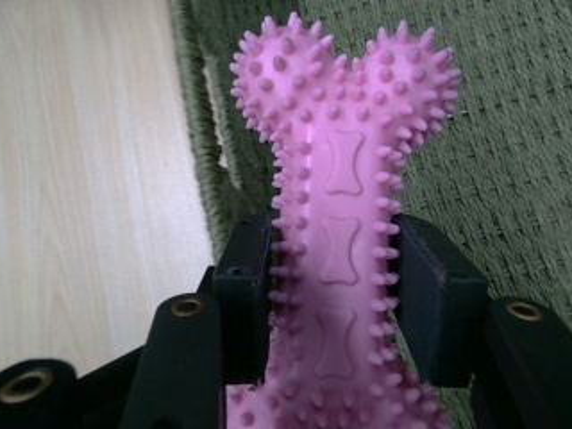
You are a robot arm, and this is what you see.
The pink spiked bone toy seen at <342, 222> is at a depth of 81 millimetres.
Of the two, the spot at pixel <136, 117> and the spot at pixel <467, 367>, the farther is the spot at pixel <136, 117>.
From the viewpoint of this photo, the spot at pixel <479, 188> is 236 millimetres away.
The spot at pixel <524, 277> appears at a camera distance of 223 millimetres.
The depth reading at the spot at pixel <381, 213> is 82 millimetres.
